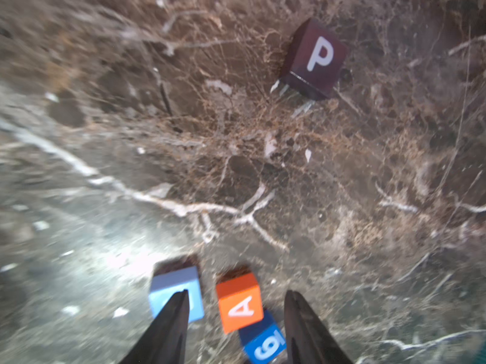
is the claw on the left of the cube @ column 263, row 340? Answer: yes
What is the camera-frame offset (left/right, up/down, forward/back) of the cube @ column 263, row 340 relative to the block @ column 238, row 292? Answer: right: 1.9 centimetres, down: 4.2 centimetres, forward: 1.5 centimetres
